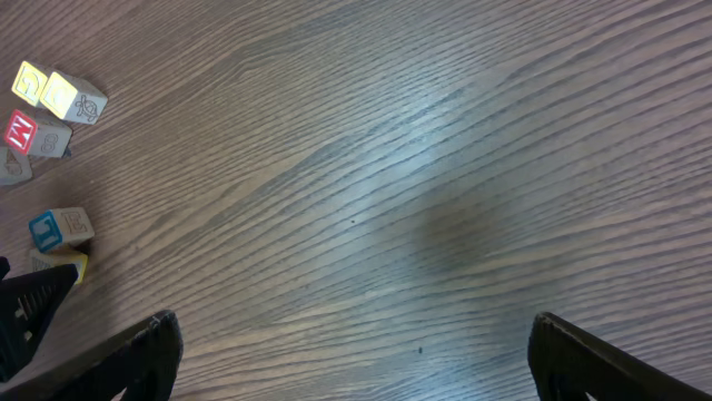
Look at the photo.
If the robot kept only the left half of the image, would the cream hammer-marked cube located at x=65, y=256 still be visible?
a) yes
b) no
a)

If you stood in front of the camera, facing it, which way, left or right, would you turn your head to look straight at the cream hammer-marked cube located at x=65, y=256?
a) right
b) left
a)

